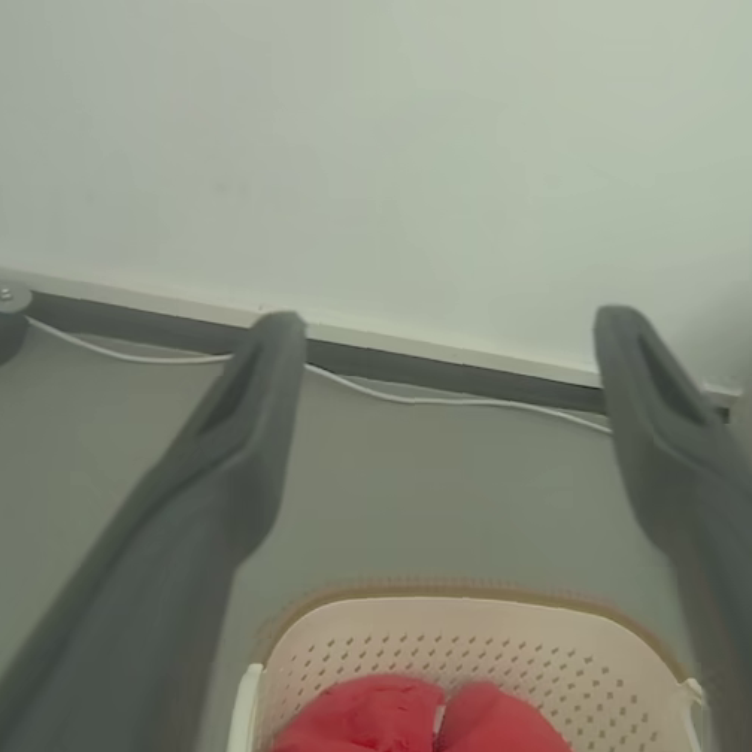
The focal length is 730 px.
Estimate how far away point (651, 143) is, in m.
0.73
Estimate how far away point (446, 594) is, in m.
0.48
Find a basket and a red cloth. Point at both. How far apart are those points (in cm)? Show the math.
Basket: pixel (564, 652), depth ≈ 52.6 cm
Red cloth: pixel (360, 734), depth ≈ 46.6 cm
Gap across the image ≈ 14.3 cm
Depth gap = 52.6 - 46.6 = 6.0 cm
Distance = sqrt(gap across the image^2 + depth gap^2) = sqrt(14.3^2 + 6.0^2) = 15.5 cm
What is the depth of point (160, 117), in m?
0.67
